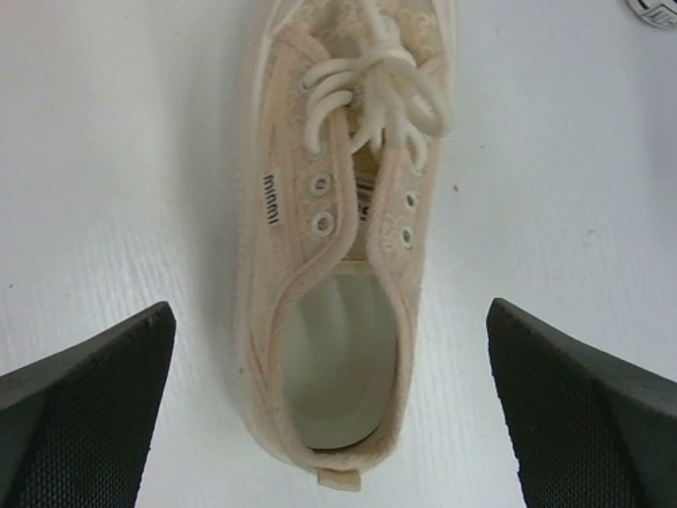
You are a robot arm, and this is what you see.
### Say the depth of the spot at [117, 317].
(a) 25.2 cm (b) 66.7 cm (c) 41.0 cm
(a)

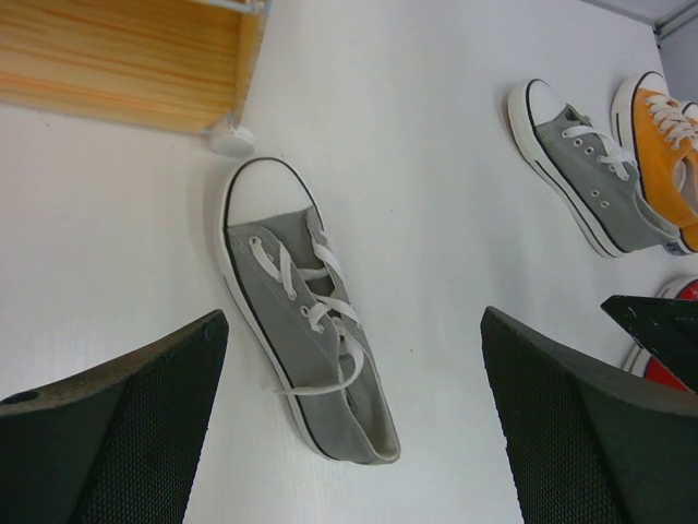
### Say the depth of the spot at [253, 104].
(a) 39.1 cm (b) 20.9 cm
(a)

